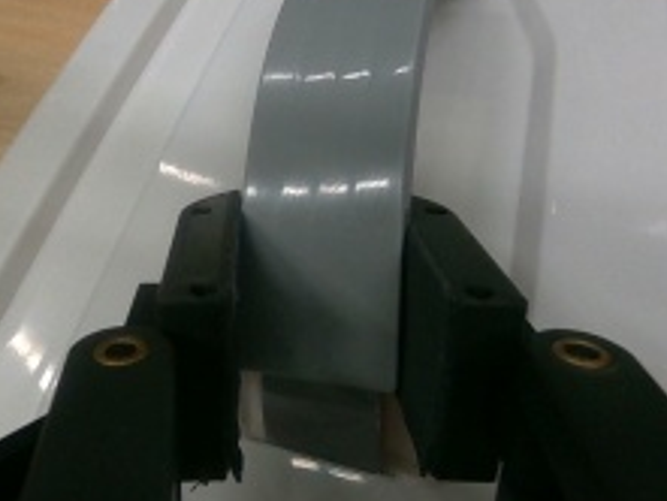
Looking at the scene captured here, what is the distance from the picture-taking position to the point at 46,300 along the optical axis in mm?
140

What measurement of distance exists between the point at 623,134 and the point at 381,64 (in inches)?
3.45

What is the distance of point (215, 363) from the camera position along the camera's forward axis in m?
0.07

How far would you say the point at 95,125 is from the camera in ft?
0.53

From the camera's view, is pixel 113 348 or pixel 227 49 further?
pixel 227 49

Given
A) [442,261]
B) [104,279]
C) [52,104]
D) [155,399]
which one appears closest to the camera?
[155,399]

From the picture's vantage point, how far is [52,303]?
0.460 ft

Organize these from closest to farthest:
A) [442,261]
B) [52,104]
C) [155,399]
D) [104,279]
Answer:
[155,399], [442,261], [104,279], [52,104]

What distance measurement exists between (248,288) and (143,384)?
0.03 metres

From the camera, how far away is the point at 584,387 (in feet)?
0.23

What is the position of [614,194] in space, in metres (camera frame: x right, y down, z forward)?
(0.058, -0.012, 0.146)

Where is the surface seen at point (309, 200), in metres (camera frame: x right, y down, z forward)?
(-0.004, -0.007, 0.095)

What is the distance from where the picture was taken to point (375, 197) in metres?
0.09

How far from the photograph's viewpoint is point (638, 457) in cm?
6.1

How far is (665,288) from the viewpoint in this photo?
0.13 metres

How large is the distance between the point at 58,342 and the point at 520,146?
0.11 metres

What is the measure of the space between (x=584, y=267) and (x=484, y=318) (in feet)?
0.20

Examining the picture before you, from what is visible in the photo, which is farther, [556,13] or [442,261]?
[556,13]

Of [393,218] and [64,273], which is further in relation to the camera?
[64,273]

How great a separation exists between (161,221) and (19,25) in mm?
84

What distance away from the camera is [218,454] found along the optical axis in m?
0.08

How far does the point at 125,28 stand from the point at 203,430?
13.7 cm

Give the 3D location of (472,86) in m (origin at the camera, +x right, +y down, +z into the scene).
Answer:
(0.035, -0.042, 0.170)
